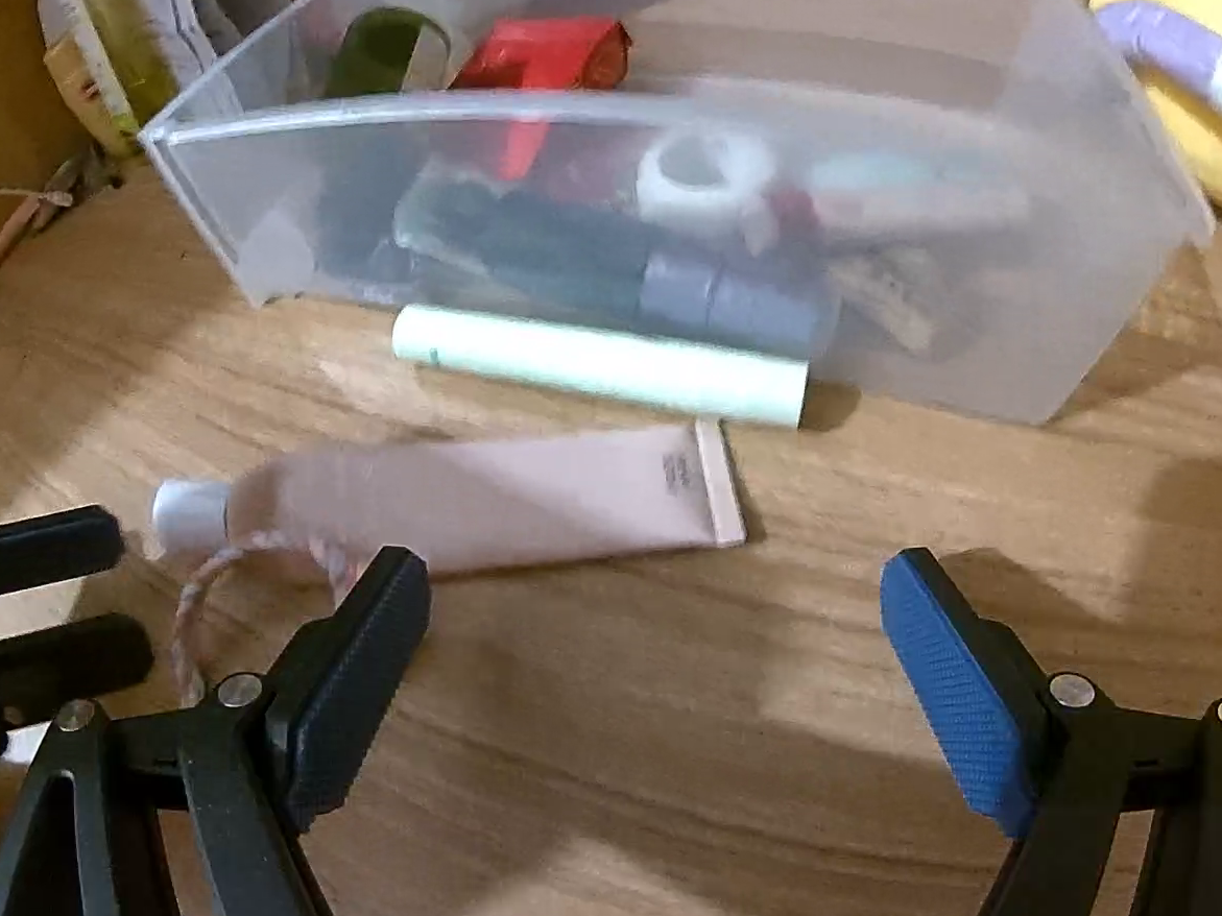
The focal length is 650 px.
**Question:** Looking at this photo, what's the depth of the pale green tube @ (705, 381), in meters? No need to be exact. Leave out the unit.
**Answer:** 0.14

